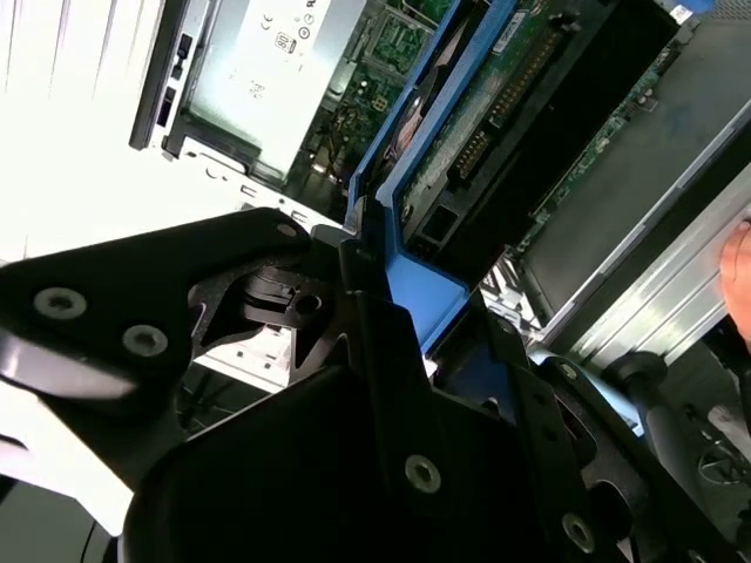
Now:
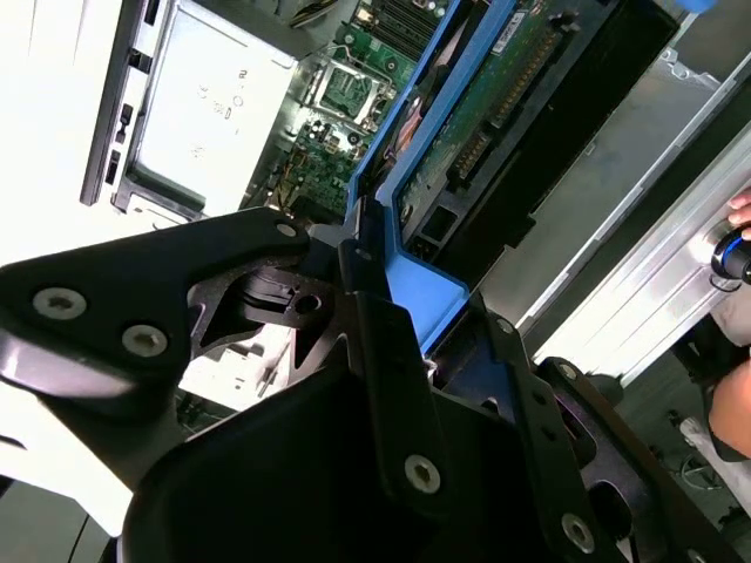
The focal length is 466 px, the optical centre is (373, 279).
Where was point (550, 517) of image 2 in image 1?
on the gripper
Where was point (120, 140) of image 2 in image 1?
[176, 75]
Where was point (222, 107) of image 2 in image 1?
[286, 39]
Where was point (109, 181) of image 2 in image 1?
[162, 122]
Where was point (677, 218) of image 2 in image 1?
[733, 183]
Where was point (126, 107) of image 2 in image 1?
[184, 37]
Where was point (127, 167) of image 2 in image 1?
[181, 107]
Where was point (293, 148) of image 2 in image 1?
[338, 107]
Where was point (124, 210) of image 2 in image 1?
[177, 155]
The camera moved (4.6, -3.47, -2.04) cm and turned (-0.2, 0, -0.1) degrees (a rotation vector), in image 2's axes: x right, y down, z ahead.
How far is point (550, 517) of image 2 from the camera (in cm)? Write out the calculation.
Same point in image 1: it moves with the camera, so can't triangulate
Estimated depth ≈ 7.2 cm
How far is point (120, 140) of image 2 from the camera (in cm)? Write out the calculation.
Same point in image 1: (176, 75)
Lens distortion: small
Corrected for the turn = (176, 75) rotated by (0.2, 0, 0.1) degrees = (176, 73)
Disparity in y = 73 − 140 = -67 px
Pixels from centre = 73 − 279 = -206 px
Depth = (focal length × move down − pixels from centre × move ahead) ÷ disparity = (466 × (-3.47) − (-206) × (-2.04)) ÷ (-67) = (-1617.02 − 420.24) ÷ (-67) = -2037.26 ÷ (-67) = 30.4 cm
